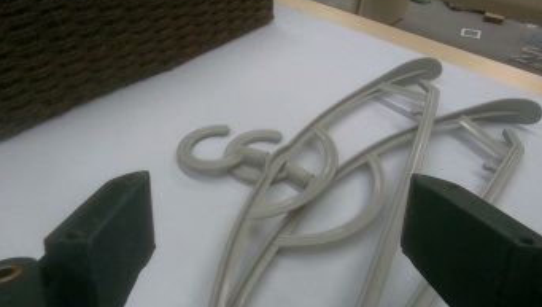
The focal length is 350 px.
Depth-wise, of the point at (x=372, y=5) and the point at (x=456, y=59), the nearer is the point at (x=456, y=59).
A string stretched from the point at (x=347, y=5) to the point at (x=120, y=205) would measure 228.8 centimeters.
Seen from the camera, of the point at (x=347, y=5) and the point at (x=531, y=269) the further one is the point at (x=347, y=5).
Looking through the camera, the point at (x=301, y=256) is about 22.6 centimeters away.
From the lens, the point at (x=5, y=250) is about 21.5 centimeters away.
